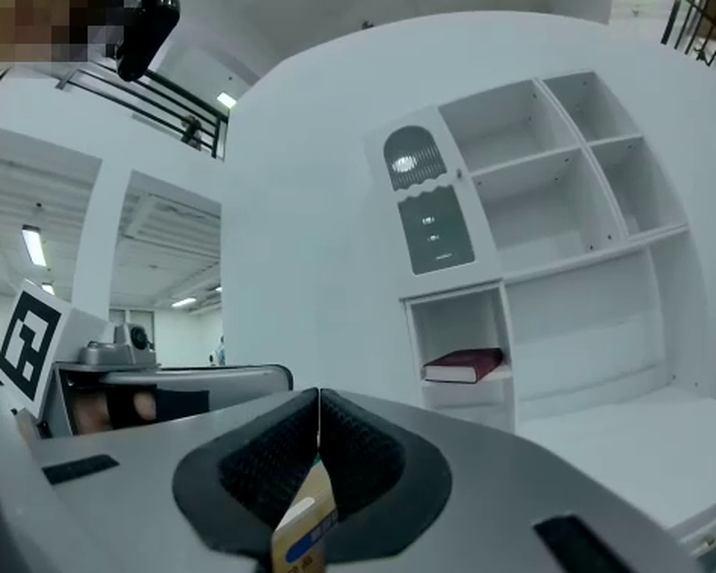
Say which is nearer to the lens: the point at (x=210, y=297) or the point at (x=512, y=274).
Answer:
point at (x=512, y=274)
How far away from the viewer does the point at (x=402, y=274) sit in centimetres? Number only.
Answer:
69.1
Which one is more distant from the lens: the point at (x=491, y=396) or the point at (x=367, y=289)?
Answer:
point at (x=367, y=289)
I want to know how far the point at (x=505, y=393) is from the camera. Report lengths in centimetres. Number only.
Answer:
69.9
How far is the point at (x=505, y=393) located from the point at (x=402, y=274) in centimetres? Number only.
Answer:
55.2
I want to know how far the point at (x=509, y=197) is from the camera. Report lengths in centimetres. Number only.
Answer:
78.8
